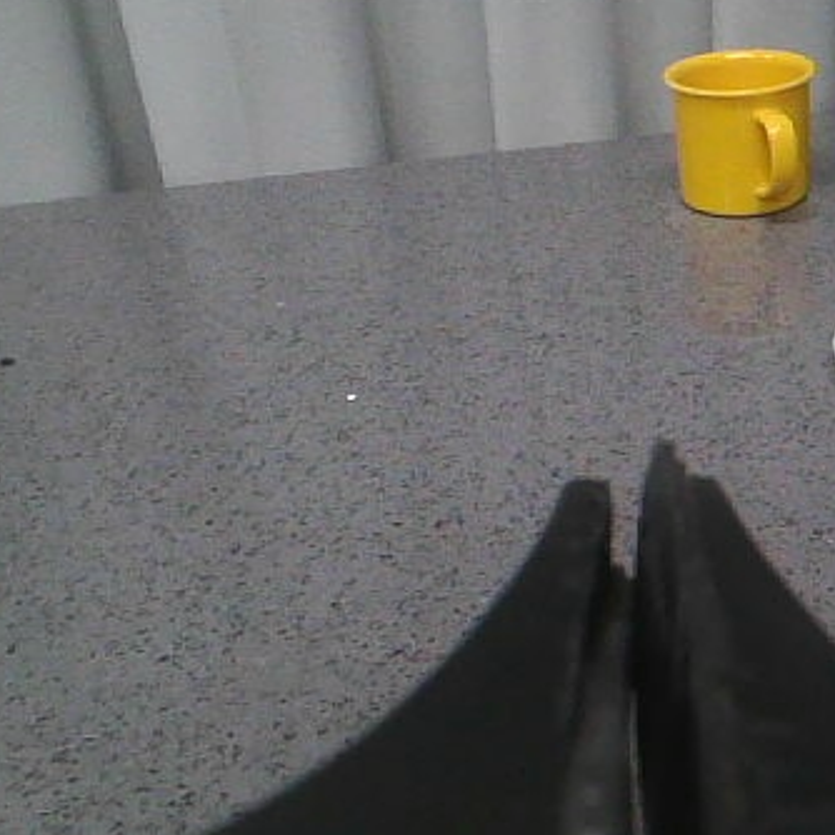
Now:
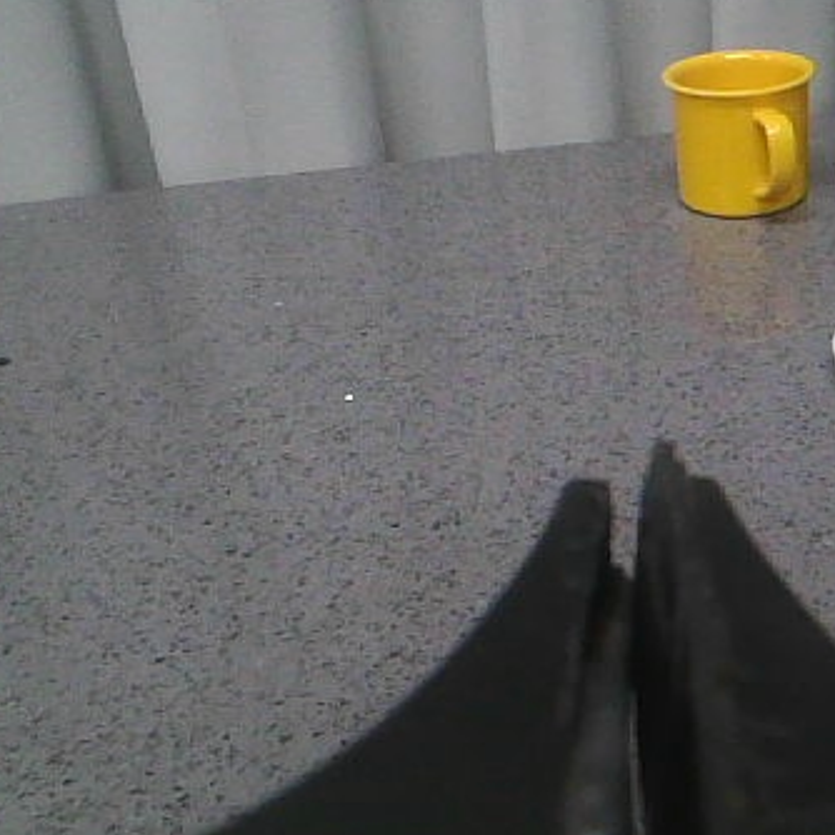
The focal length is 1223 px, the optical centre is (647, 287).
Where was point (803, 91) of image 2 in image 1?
[804, 90]
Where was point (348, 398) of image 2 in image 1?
[350, 398]
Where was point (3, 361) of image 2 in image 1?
[7, 361]
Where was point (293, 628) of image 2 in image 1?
[297, 627]
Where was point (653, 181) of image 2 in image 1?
[655, 180]
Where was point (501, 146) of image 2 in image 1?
[502, 145]
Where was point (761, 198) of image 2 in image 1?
[762, 197]
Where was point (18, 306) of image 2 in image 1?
[21, 306]
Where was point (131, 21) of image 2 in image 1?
[133, 21]
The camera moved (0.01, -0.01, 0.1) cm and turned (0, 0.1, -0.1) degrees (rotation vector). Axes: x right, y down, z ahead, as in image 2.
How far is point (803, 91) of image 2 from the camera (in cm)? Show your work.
Match in image 1: (804, 90)
Lens distortion: small
With the camera's turn undone = (804, 90) rotated by (0, -0.1, 0.1) degrees = (802, 90)
Shift in x = 802 − 803 = -1 px, too small to triangulate
Depth ≈ 60.8 cm
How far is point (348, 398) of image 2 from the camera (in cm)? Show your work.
Match in image 1: (350, 398)
Lens distortion: small
With the camera's turn undone = (350, 398) rotated by (0, -0.1, 0.1) degrees = (348, 398)
Shift in x = 348 − 348 = 0 px, too small to triangulate
Depth ≈ 48.3 cm
